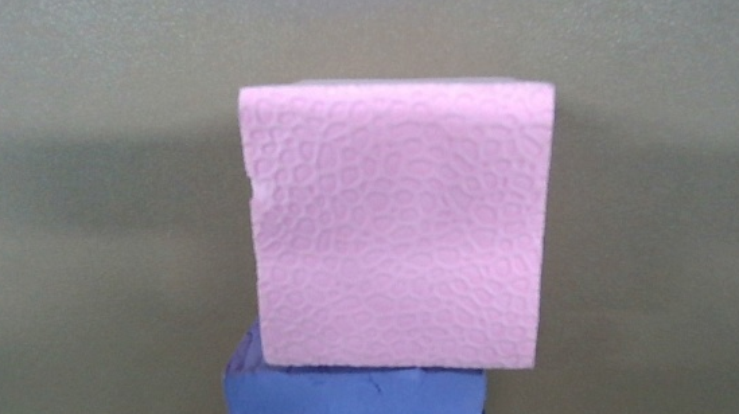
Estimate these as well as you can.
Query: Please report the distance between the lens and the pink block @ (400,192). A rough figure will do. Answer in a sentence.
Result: The distance from the camera to the pink block @ (400,192) is 10 centimeters.
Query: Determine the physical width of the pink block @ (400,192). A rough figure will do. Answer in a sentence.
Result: For the pink block @ (400,192), the width is 6 centimeters.
